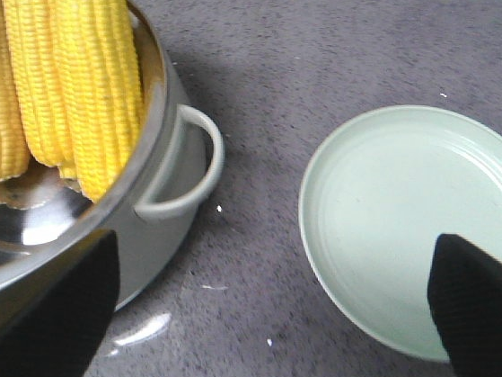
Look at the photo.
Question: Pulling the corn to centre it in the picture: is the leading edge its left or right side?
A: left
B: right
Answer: B

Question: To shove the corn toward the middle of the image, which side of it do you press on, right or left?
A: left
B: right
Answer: A

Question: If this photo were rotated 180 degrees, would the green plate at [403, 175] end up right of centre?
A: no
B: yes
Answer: A

